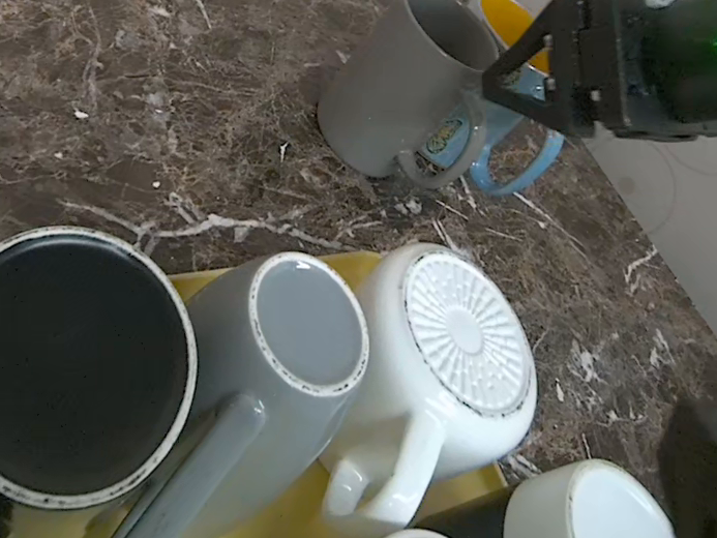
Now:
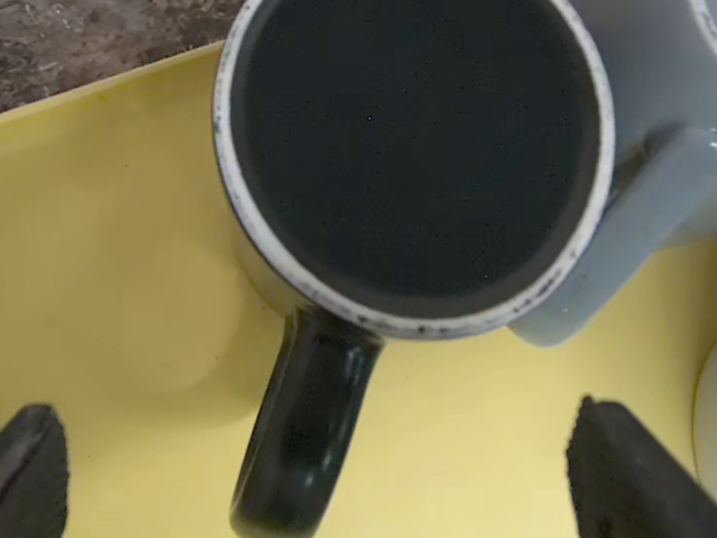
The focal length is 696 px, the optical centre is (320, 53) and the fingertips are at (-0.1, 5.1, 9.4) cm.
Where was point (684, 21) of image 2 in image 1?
[245, 325]
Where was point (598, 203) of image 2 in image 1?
[177, 428]
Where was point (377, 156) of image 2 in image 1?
[41, 380]
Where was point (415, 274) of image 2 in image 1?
[49, 463]
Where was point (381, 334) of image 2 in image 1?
[15, 506]
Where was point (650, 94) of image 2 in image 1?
[222, 372]
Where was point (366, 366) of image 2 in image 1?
out of view
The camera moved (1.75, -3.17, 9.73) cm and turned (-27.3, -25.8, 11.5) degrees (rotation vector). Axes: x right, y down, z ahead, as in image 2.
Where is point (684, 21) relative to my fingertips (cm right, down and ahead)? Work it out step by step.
In image 1: (245, 325)
Lens distortion: small
With the camera's turn undone = (245, 325) rotated by (27.3, 25.8, -11.5) degrees = (590, -40)
Disparity in x = 590 - 684 = -94 px
Pixels from centre = 590 - 320 = 270 px
Depth = (focal length * move right - pixels from centre * move ahead) / disparity = (696 * 1.75 - 270 * 9.73) / (-94) = (1218 - 2627.1) / (-94) = -1409.1 / (-94) = 15.0 cm
Right of the camera = (x - centre x) * depth / focal length = (684 - 320) * 15.0 / 696 = 7.8 cm
Down from the camera = (y - centre y) * depth / focal length = (21 - 53) * 15.0 / 696 = -0.7 cm
From the fingertips = (right, down, depth) - fingertips = (7.8, -0.7, 15.0) - (-0.1, 5.1, 9.4) = (7.9, -5.8, 5.6) cm
Between the fingers? no
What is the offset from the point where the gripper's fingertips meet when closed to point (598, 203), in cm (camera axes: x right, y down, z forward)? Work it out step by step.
In image 1: (177, 428)
Lens distortion: small, but non-square pixels can throw off triangulation
Depth by eye ≈ 13.2 cm
Right of the camera = (x - centre x) * depth / focal length = (598 - 320) * 13.2 / 696 = 5.3 cm
Down from the camera = (y - centre y) * depth / focal length = (203 - 53) * 13.2 / 696 = 2.8 cm
From the fingertips = (right, down, depth) - fingertips = (5.3, 2.8, 13.2) - (-0.1, 5.1, 9.4) = (5.4, -2.3, 3.8) cm
Between the fingers? no
